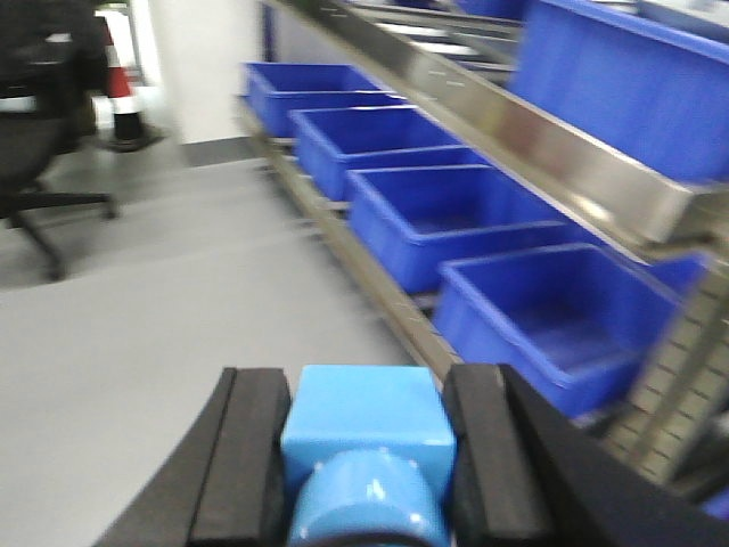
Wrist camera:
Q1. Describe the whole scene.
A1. A black two-fingered gripper is at the bottom of the view with a light blue, glossy object between its fingers. Behind it is a plain grey floor, with blue bins lined up on metal shelving along the right. A dark chair and a red and white cone are in the background on the left.

Q2. Guess how far pixel (538, 451) is from the lens. (Unit: cm)
A2. 9 centimeters.

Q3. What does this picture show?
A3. A black gripper is at a light blue object, with a grey floor and metal shelving holding blue bins beyond it.

Q4. Say the depth of the light blue plastic block located at (365, 423). (Unit: cm)
A4. 10 centimeters.

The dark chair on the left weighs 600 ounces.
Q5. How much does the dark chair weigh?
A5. 600 ounces

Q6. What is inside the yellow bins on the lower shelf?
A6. The bins are blue, not yellow, and the ones you can see into look empty.

Q7. Next, the distance between pixel (145, 275) and the light blue plastic block located at (365, 423). (Unit: cm)
A7. 192 centimeters.

